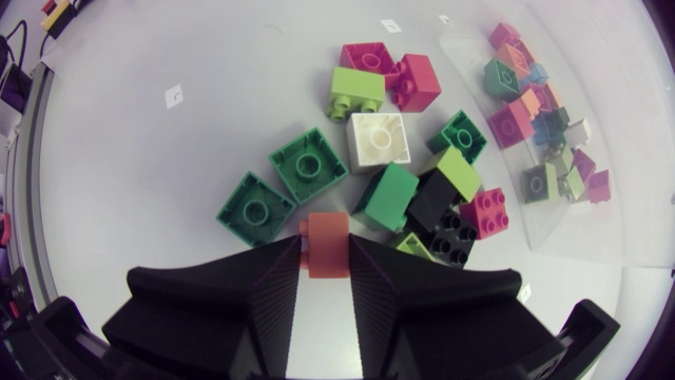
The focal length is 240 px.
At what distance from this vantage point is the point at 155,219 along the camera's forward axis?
0.130 metres

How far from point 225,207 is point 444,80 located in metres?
0.196

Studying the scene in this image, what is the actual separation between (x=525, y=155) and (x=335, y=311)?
0.609 feet

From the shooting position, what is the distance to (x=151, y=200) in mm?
132

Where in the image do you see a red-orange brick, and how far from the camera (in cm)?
(328, 242), 10.6 cm

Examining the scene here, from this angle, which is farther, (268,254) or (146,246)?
(146,246)

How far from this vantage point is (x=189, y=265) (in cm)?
12.7

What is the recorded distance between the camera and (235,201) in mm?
120

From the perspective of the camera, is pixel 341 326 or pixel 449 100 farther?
pixel 449 100

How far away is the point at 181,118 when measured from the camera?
0.483ft

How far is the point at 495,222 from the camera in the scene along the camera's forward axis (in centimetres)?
13.6

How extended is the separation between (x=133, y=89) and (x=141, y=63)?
2.9 centimetres

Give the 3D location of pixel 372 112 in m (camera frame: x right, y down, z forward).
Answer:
(0.027, -0.039, 0.139)

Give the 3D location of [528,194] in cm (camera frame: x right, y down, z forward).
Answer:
(17.3, 1.5, 15.3)

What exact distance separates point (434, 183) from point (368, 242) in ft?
0.196

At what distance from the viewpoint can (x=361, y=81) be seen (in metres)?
0.132

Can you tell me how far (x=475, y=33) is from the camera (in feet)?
0.470

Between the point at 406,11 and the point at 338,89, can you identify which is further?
the point at 406,11
